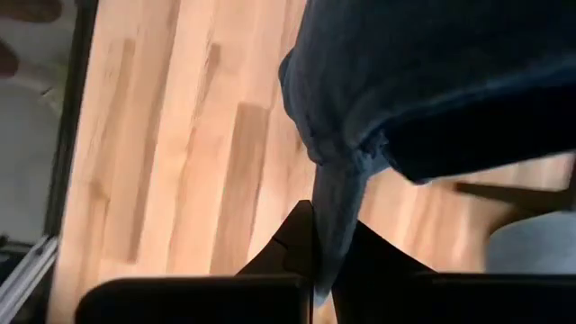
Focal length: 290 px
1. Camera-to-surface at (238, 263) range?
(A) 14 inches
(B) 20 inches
(A)
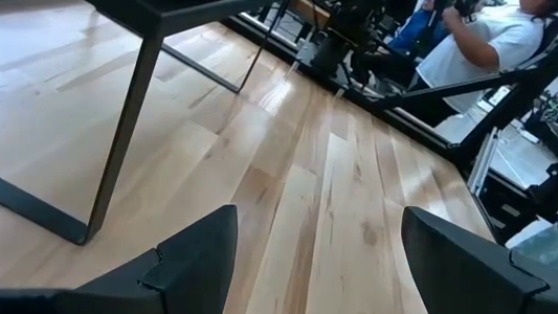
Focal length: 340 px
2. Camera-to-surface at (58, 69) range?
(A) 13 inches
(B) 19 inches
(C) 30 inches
(A)
